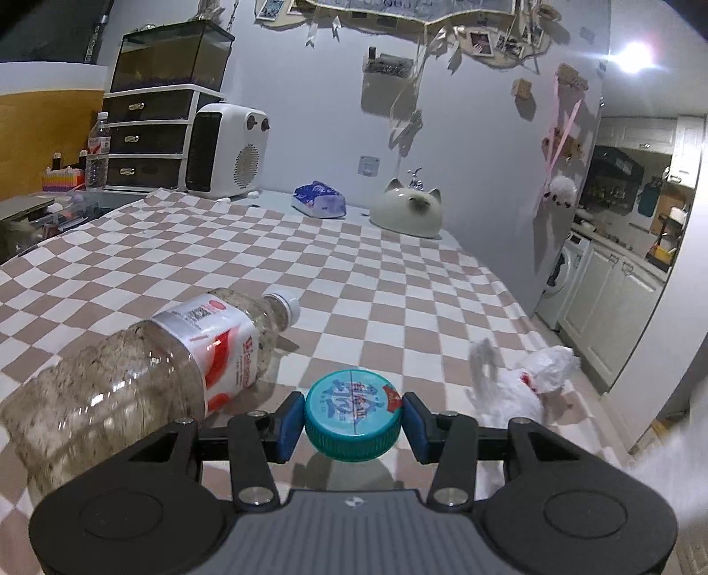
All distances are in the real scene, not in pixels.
* **distance the point at (317, 512) to the point at (205, 224):** 54.5 centimeters
* **the point at (237, 202) ↔ the point at (459, 288) distance:** 52.8 centimeters
* **viewer distance to the point at (282, 62):** 71.4 centimeters
* **farther of the point at (459, 288) and the point at (445, 176):** the point at (445, 176)
